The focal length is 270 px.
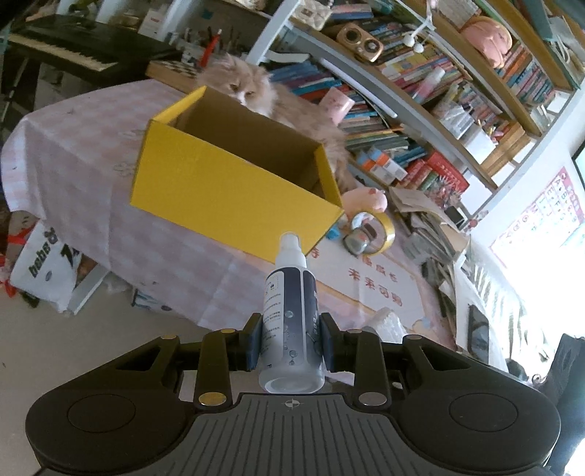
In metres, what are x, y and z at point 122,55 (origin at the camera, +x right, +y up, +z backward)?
(-0.505, 0.583, -0.524)

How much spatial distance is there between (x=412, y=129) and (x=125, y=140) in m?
0.915

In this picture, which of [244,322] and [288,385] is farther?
[244,322]

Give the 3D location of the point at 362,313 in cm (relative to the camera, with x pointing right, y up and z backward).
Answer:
(10.7, -9.3, -40.6)

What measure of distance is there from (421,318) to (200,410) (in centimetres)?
53.9

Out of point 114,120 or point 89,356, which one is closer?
point 114,120

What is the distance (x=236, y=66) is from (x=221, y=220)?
1.275 ft

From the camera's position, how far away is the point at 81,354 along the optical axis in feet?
2.194

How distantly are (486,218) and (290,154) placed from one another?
3.892 feet

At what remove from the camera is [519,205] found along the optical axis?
3.421ft

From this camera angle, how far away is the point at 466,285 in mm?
644

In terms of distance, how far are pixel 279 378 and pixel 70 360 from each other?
3.135 ft

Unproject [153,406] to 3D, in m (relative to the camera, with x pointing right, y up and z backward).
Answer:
(-0.034, -0.037, -0.053)

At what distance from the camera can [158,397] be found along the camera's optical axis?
56mm

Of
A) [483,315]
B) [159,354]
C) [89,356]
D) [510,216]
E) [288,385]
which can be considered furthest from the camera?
[510,216]

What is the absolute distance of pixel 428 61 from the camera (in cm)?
64.4

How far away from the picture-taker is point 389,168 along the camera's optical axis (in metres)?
0.849

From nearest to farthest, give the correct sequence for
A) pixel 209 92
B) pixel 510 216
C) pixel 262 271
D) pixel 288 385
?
1. pixel 288 385
2. pixel 262 271
3. pixel 209 92
4. pixel 510 216

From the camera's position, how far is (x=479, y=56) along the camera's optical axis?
537 mm

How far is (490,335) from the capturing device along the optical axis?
1.755 feet

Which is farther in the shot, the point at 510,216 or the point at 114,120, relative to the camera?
the point at 510,216

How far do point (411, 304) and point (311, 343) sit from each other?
466 mm

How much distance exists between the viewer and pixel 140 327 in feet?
2.873
